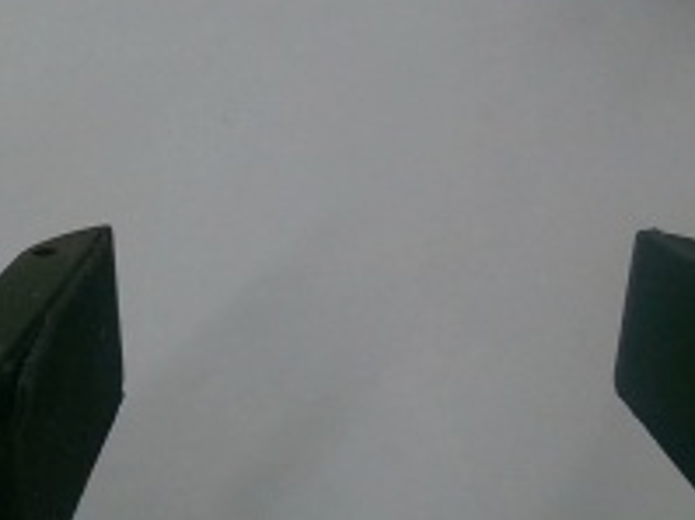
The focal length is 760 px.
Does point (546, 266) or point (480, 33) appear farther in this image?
point (480, 33)

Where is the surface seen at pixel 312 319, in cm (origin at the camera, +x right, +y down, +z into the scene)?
(-0.9, 1.5, 19.3)

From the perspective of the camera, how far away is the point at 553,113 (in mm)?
250

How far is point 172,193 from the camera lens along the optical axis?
0.673 ft

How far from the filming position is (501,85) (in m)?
0.253

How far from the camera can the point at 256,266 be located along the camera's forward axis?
19.8 cm

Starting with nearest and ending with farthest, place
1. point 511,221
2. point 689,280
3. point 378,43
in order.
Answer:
point 689,280 < point 511,221 < point 378,43

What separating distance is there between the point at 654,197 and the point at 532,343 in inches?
2.85

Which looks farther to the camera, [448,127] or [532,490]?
[448,127]

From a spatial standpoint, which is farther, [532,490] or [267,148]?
[267,148]

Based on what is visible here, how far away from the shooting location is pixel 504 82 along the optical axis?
0.254 meters

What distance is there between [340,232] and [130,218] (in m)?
0.057

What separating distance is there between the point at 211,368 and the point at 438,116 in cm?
11.1

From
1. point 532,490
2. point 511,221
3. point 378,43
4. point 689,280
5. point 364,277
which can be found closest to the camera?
point 689,280

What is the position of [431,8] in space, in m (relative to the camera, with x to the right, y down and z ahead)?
(0.029, -0.087, 0.267)

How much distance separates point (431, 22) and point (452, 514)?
6.53 inches

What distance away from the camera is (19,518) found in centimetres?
6.9

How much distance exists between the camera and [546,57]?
265 millimetres

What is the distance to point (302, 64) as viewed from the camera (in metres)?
0.241

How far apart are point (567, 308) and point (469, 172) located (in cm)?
5.0

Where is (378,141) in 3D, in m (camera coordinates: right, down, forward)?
(0.009, -0.036, 0.229)

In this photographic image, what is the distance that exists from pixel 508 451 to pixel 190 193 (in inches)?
4.18

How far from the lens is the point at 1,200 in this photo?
7.61 inches
